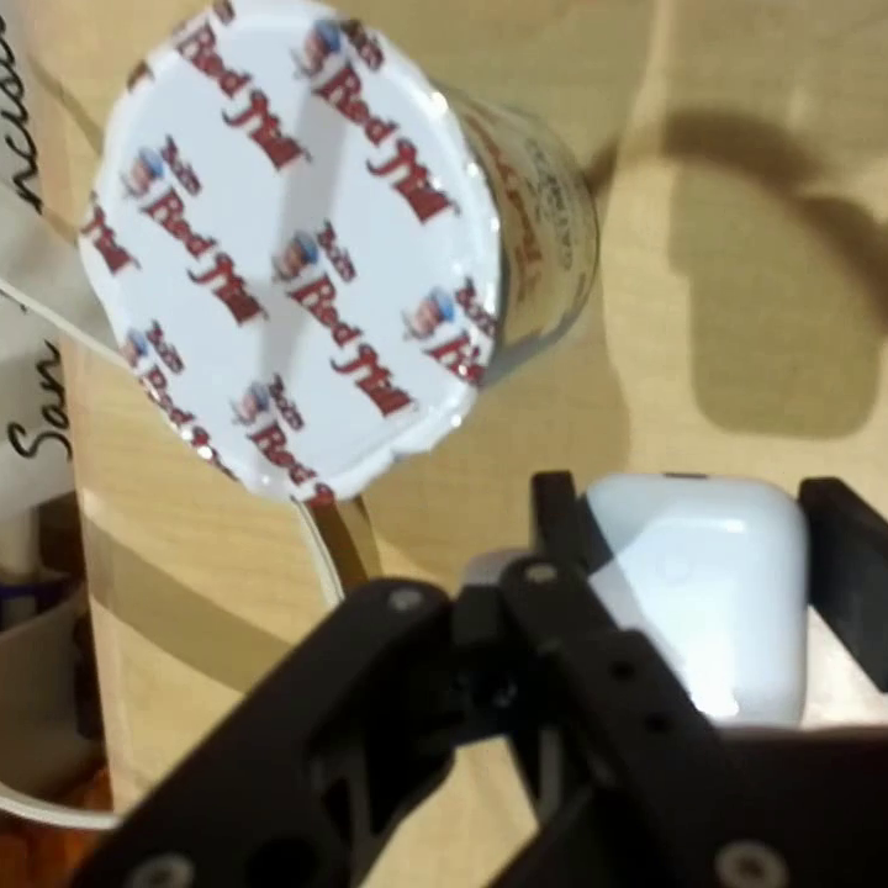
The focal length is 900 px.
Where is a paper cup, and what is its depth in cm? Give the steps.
Position in the image: (338, 236)
Edge pixels: (159, 48), (472, 404)
Apparent size = sqrt((472 - 159)^2 + (404 - 48)^2) = 474 px
True size: about 9.0 cm
Depth = focal length * true size / apparent size = 900 * 9.0 / 474 = 17.1 cm
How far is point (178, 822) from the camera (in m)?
0.08
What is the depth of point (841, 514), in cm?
15.1
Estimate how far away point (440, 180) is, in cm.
15.6
